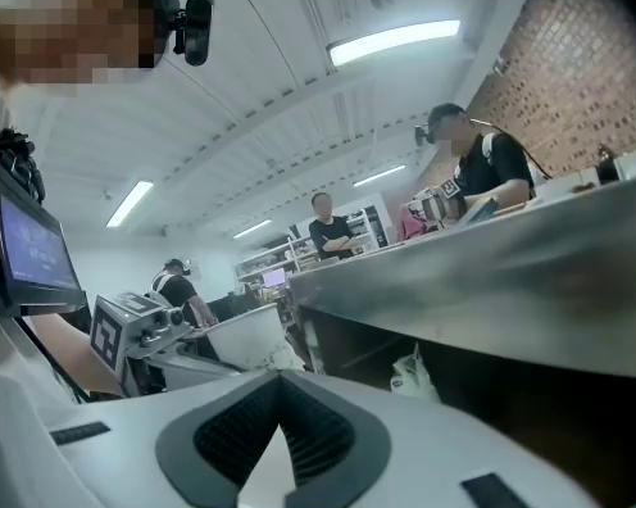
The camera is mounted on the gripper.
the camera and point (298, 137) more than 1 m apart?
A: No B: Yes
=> B: Yes
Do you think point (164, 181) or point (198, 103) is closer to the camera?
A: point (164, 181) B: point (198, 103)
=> B: point (198, 103)
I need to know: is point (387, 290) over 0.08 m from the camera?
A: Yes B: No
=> A: Yes
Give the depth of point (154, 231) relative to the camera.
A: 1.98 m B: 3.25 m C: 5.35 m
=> B: 3.25 m
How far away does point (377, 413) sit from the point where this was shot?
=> 0.06 m
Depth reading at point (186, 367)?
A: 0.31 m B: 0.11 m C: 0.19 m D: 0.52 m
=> B: 0.11 m
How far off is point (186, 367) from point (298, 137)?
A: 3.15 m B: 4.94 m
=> A: 3.15 m
